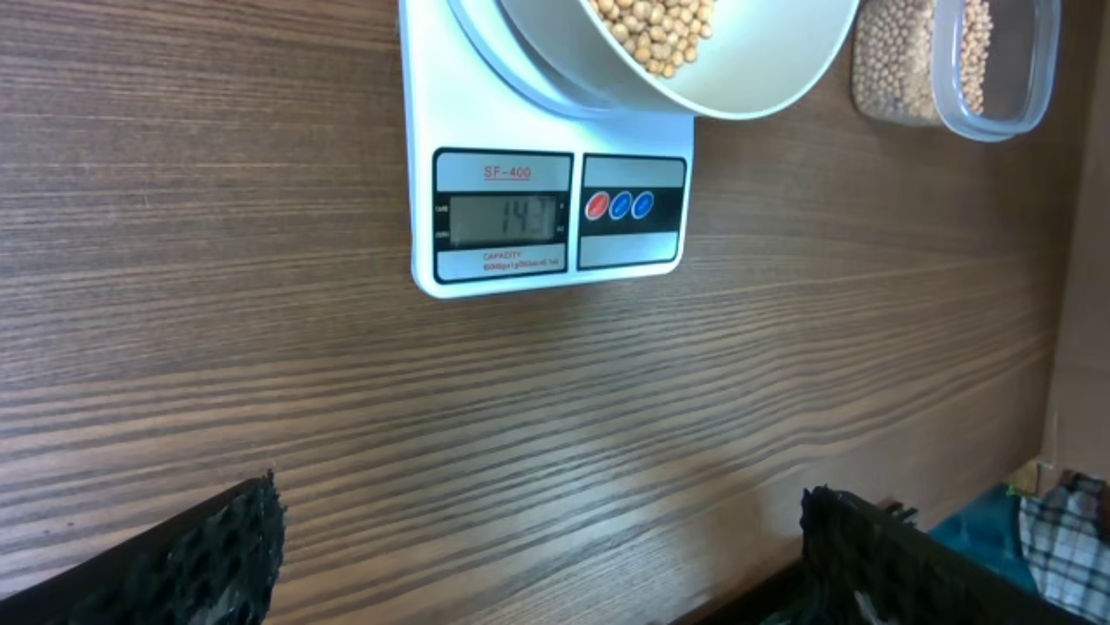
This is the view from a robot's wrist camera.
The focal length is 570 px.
Question: Grasp planning: width of the display near <495, 219>? In inches, please. Reply in plain English.
Answer: The width of the display near <495, 219> is 0.8 in.

